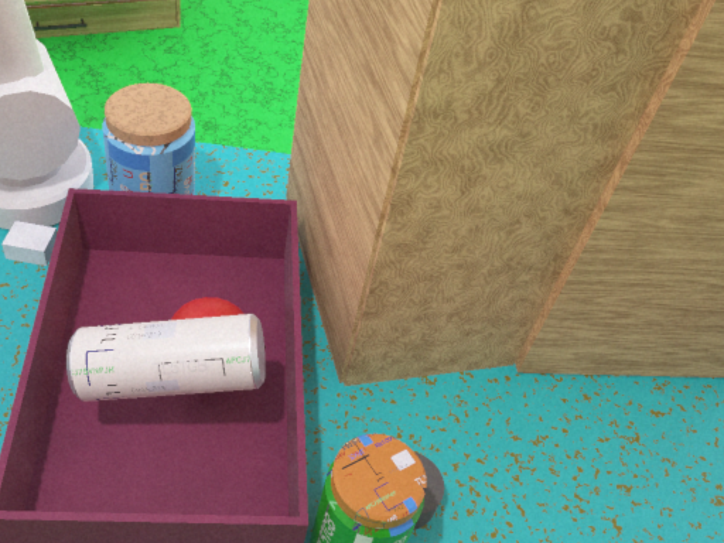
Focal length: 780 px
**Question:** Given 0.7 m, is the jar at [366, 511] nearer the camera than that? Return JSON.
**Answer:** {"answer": true}

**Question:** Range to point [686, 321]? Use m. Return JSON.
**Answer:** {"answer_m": 0.662}

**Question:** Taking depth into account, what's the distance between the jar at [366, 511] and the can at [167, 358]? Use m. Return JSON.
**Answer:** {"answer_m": 0.169}

